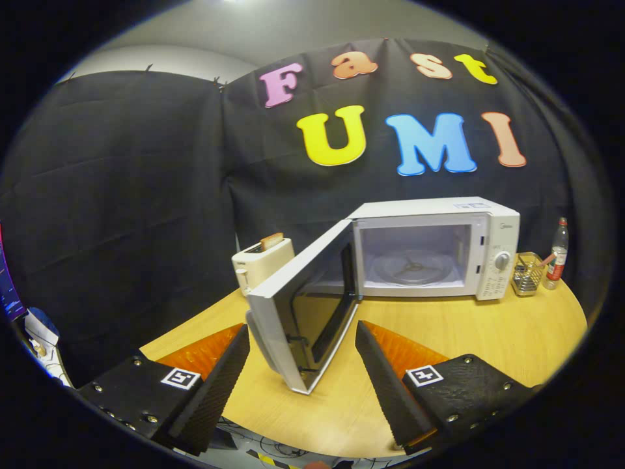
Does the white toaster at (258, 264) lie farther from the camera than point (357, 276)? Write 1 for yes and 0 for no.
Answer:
1
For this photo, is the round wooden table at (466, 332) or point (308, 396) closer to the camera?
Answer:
point (308, 396)
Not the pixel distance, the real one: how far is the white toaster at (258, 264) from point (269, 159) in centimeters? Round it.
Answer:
63
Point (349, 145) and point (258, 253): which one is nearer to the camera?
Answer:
point (258, 253)
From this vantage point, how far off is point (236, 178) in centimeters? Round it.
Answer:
100
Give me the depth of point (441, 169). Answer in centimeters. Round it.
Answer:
69
